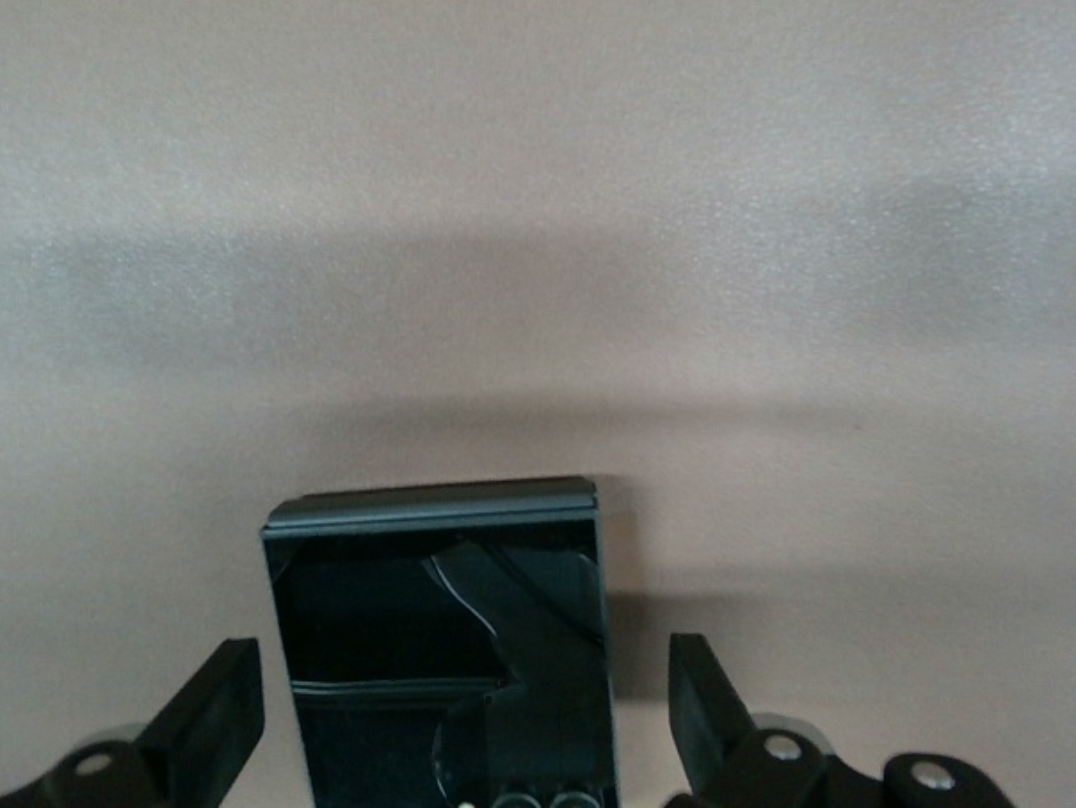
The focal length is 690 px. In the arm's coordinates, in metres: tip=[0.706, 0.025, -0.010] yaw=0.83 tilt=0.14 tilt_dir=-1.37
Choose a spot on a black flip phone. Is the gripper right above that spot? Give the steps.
Black flip phone: at (440, 638)
Spot straight below the gripper: (469, 649)
Error right in the image ≈ -0.002 m
Error up in the image ≈ 0.016 m
Image right, in the arm's axes = (cos(yaw), sin(yaw)) = (cos(0.83), sin(0.83)) = (0.675, 0.738)
Image up, in the arm's axes = (-sin(yaw), cos(yaw)) = (-0.738, 0.675)
Move = error right * image right + error up * image up = -0.002 * (0.675, 0.738) + 0.016 * (-0.738, 0.675) = (-0.013, 0.009) m
New position = tip + move = (0.706, 0.025) + (-0.013, 0.009) = (0.693, 0.034) m
Length of the move = sqrt((-0.013)^2 + 0.009^2) = 0.016 m
Lined up (within 0.02 m)? 0.016 < 0.02, so yes
